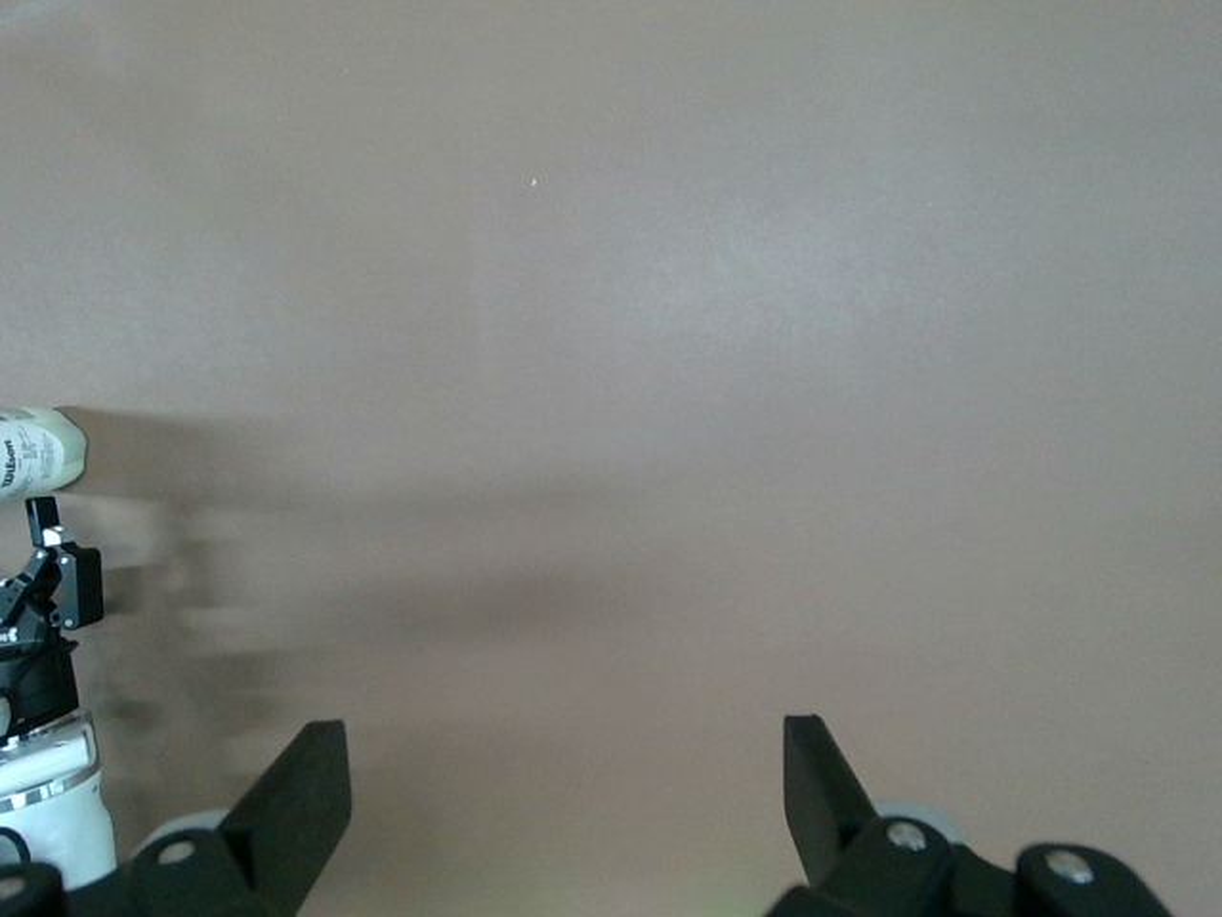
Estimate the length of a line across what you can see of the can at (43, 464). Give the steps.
Real size ≈ 7.1 cm
Edge pixels: (43, 409), (43, 495)
Apparent size = 495 - 409 = 86 px
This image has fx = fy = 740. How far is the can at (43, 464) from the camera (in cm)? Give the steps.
Depth = focal length × real size / apparent size = 740 × 7.1 / 86 = 61.1 cm
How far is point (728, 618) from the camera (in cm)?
63.2
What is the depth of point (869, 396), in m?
0.604
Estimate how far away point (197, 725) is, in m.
0.658
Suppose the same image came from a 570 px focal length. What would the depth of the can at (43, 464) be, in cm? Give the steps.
Depth = focal length × real size / apparent size = 570 × 7.1 / 86 = 47.1 cm
